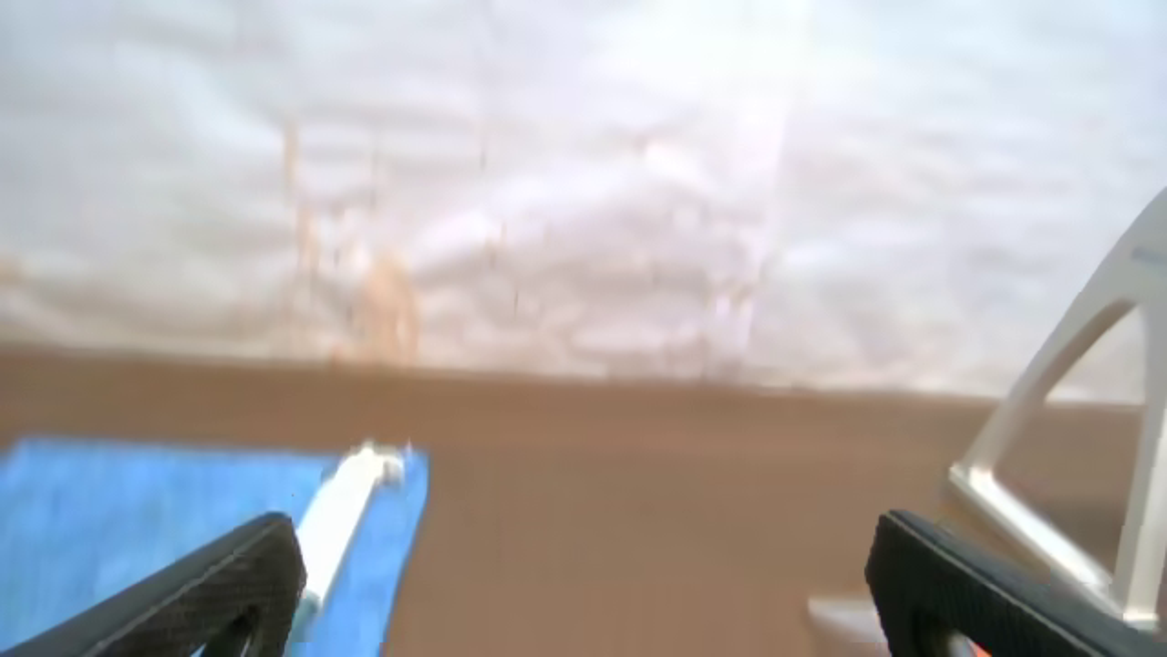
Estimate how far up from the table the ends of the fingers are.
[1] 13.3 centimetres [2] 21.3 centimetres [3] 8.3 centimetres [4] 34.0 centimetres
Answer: [2]
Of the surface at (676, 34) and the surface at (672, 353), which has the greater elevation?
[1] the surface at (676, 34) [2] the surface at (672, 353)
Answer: [1]
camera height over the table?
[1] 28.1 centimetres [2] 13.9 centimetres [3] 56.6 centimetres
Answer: [1]
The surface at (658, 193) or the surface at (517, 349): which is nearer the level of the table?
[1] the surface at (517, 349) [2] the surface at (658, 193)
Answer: [1]
